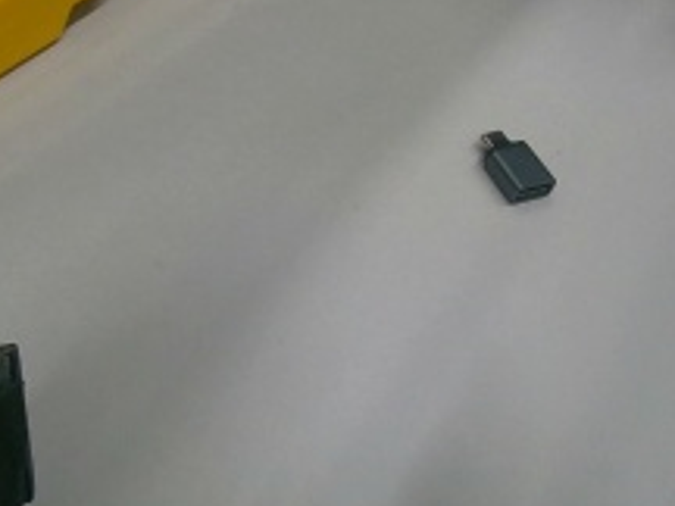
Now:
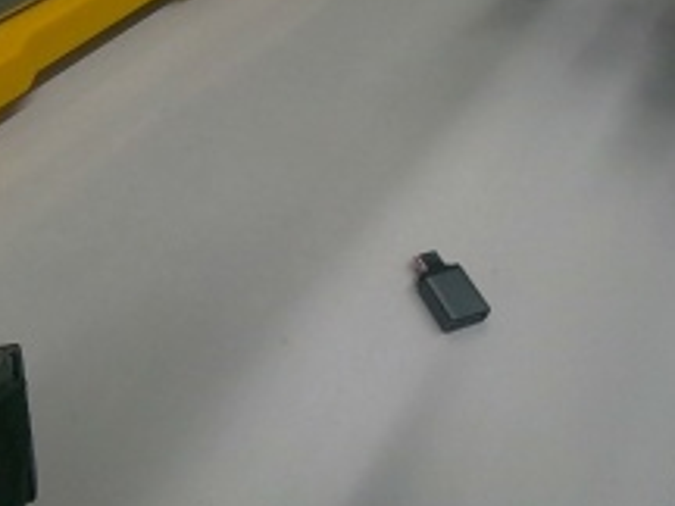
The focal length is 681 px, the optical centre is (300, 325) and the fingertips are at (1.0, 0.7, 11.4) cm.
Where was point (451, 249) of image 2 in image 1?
[517, 126]
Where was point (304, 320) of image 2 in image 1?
[375, 190]
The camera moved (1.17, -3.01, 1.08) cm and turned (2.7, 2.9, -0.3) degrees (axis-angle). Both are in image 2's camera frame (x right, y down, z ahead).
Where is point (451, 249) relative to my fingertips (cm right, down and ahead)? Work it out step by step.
Match in image 1: (517, 126)
Lens distortion: small
With the camera's turn undone = (517, 126) rotated by (-2.7, -2.9, 0.3) degrees = (478, 164)
Shift in y = 164 - 249 = -85 px
Pixels from centre = 164 - 325 = -161 px
Depth = (focal length * move down - pixels from centre * move ahead) / shift = (681 * (-3.01) - (-161) * 1.08) / (-85) = (-2049.81 - (-173.88)) / (-85) = -1875.93 / (-85) = 22.1 cm
Right of the camera = (x - centre x) * depth / focal length = (451 - 300) * 22.1 / 681 = 4.9 cm
Down from the camera = (y - centre y) * depth / focal length = (249 - 325) * 22.1 / 681 = -2.5 cm
Offset = (right, down, depth) - fingertips = (4.9, -2.5, 22.1) - (1.0, 0.7, 11.4) = (3.9, -3.2, 10.7) cm
Would closing now pinch that exact spot? no
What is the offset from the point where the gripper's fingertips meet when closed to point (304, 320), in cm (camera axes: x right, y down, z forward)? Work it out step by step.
Match in image 1: (375, 190)
Lens distortion: small
With the camera's turn undone = (375, 190) rotated by (-2.7, -2.9, 0.3) degrees = (340, 224)
Shift in y = 224 - 320 = -96 px
Pixels from centre = 224 - 325 = -101 px
Depth = (focal length * move down - pixels from centre * move ahead) / shift = (681 * (-3.01) - (-101) * 1.08) / (-96) = (-2049.81 - (-109.08)) / (-96) = -1940.73 / (-96) = 20.2 cm
Right of the camera = (x - centre x) * depth / focal length = (304 - 300) * 20.2 / 681 = 0.1 cm
Down from the camera = (y - centre y) * depth / focal length = (320 - 325) * 20.2 / 681 = -0.1 cm
Offset = (right, down, depth) - fingertips = (0.1, -0.1, 20.2) - (1.0, 0.7, 11.4) = (-0.9, -0.8, 8.8) cm
Would closing now pinch that exact spot? no
